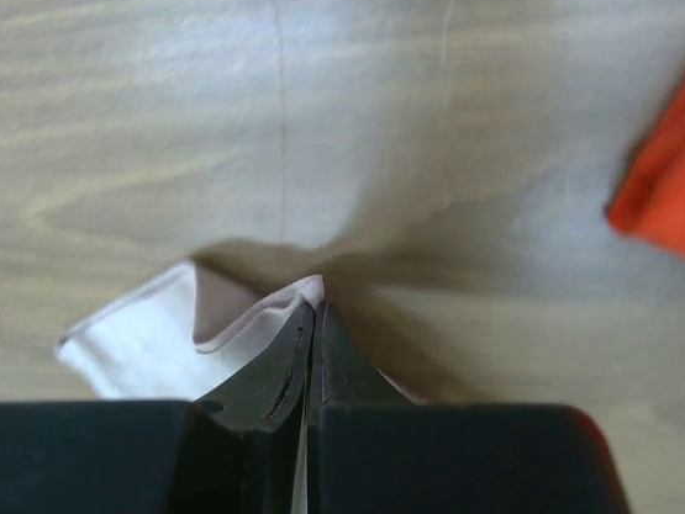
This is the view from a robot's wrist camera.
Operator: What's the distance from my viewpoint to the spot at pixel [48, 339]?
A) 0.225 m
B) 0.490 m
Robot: A) 0.225 m
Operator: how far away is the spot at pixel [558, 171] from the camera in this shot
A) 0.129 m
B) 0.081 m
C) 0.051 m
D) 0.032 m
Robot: A) 0.129 m
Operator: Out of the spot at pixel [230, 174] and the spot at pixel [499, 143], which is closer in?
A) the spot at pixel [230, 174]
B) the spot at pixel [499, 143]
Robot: B) the spot at pixel [499, 143]
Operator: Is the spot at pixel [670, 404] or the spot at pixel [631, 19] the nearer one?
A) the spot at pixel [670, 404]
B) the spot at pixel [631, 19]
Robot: B) the spot at pixel [631, 19]
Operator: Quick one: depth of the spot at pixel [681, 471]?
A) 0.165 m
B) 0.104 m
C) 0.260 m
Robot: A) 0.165 m
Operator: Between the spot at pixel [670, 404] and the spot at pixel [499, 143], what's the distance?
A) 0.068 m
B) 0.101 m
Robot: B) 0.101 m
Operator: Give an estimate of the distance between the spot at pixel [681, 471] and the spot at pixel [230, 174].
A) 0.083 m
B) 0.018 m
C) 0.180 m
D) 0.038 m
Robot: C) 0.180 m
